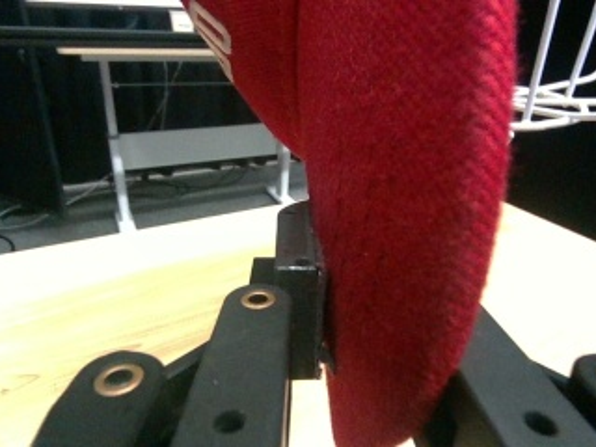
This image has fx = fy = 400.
what is distance between the red fabric at pixel [408, 203] and the point at [380, 230]
Measure in centimetres. about 0.7 centimeters
How far off is the point at [380, 230] from whoever took this picture in centimetres? about 6.4 centimeters
which of the point at [252, 339] and the point at [181, 94] does the camera see from farther away the point at [181, 94]
What is the distance between the camera and the red fabric at pixel [408, 203] in centimetres? about 5.8 centimeters
How far away from the viewer does the point at [0, 51] sit in centimetres? about 124.2 centimeters
The point at [69, 246] — depth in centimetres? about 43.6 centimeters
For this photo, is the point at [168, 304] or the point at [92, 254] closer to the camera? the point at [168, 304]
I need the actual distance from the point at [69, 246] to the point at [92, 254], not the on-screen one. Measure in centimetres. about 3.4 centimeters
